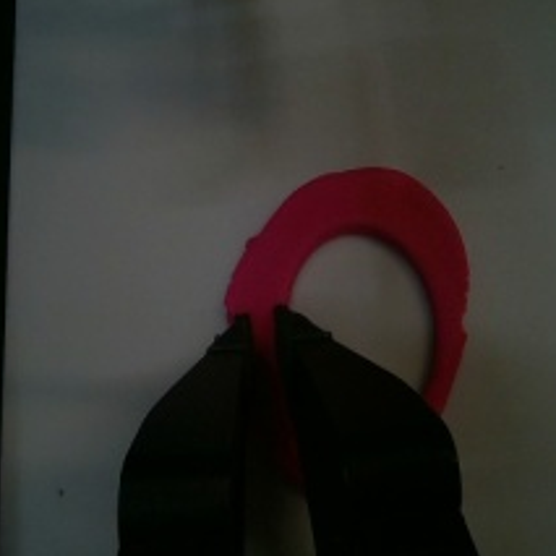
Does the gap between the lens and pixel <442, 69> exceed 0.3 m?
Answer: No
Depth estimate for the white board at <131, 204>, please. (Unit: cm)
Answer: The depth is 15.3 cm.
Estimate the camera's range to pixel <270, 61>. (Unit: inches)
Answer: I'd estimate 6.4 in.
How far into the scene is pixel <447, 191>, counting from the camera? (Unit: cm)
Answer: Around 15.4 cm.
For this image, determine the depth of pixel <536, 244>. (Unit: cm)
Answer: Its depth is about 15.2 cm.
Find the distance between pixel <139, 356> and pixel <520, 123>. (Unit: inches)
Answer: approx 6.2 in
